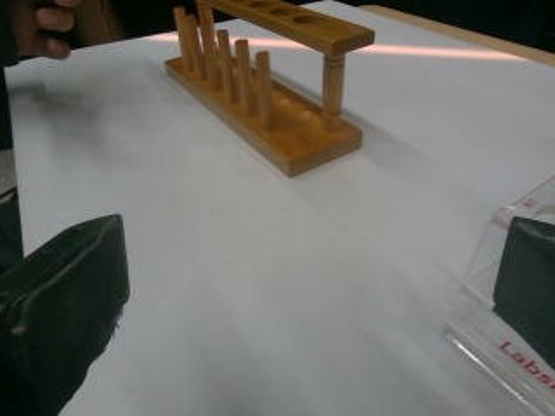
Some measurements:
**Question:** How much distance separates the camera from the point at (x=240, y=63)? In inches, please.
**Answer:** about 10.9in

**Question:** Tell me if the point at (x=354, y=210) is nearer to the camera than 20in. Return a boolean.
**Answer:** true

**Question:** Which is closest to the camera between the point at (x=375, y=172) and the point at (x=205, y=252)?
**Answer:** the point at (x=205, y=252)

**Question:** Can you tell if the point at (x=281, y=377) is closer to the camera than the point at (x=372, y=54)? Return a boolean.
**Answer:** true

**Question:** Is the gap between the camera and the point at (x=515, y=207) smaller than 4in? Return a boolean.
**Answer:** false

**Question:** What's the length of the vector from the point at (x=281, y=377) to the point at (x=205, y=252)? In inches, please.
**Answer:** about 3.3in

